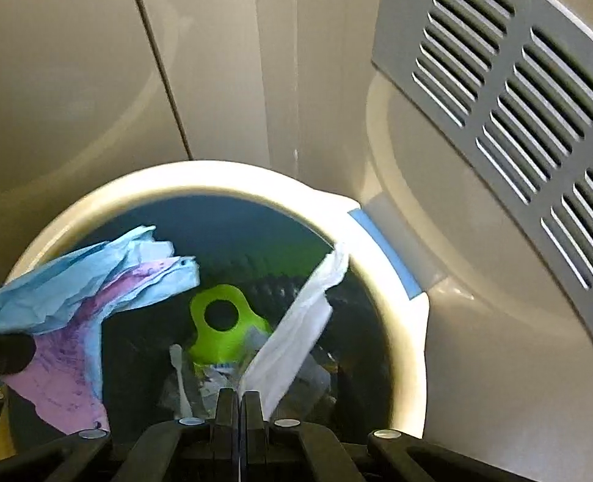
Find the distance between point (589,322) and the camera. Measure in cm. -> About 15.6 centimetres
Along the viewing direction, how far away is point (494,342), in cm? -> About 23.2 centimetres
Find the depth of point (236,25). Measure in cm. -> About 28.2 centimetres
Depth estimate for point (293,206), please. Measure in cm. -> About 30.1 centimetres
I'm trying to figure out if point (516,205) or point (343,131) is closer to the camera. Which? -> Point (516,205)
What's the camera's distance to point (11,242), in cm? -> About 30.0 centimetres
